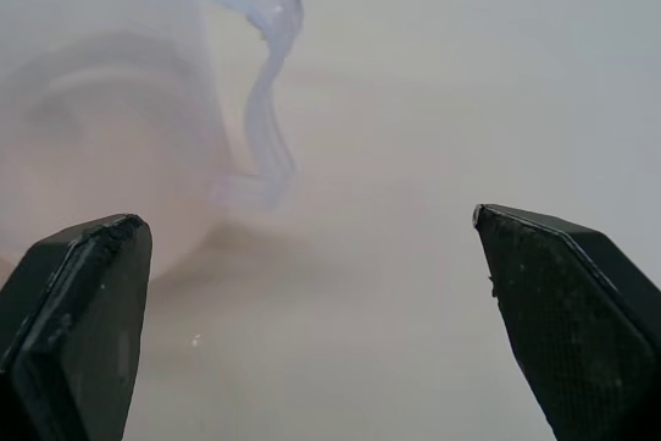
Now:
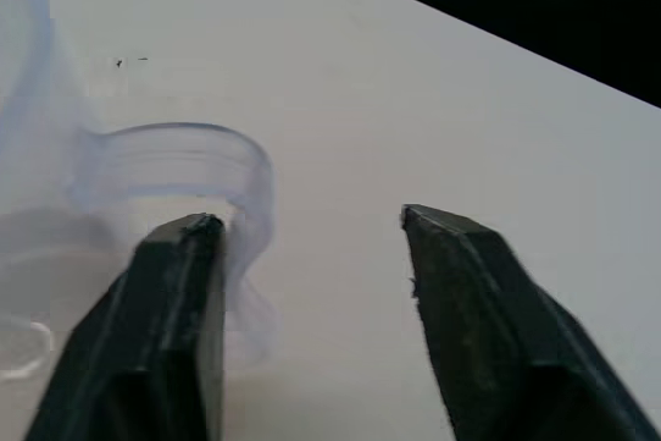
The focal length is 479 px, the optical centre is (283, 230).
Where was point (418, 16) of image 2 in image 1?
out of view
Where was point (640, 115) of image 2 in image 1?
out of view
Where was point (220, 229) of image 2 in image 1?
on the gripper
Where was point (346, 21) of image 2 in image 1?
out of view
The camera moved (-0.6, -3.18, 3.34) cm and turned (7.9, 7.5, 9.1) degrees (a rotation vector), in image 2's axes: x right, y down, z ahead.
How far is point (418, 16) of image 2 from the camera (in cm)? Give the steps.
In image 1: out of view, so can't triangulate
Estimated depth ≈ 26.3 cm
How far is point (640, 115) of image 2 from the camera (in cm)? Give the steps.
In image 1: out of view, so can't triangulate
Estimated depth ≈ 21.3 cm
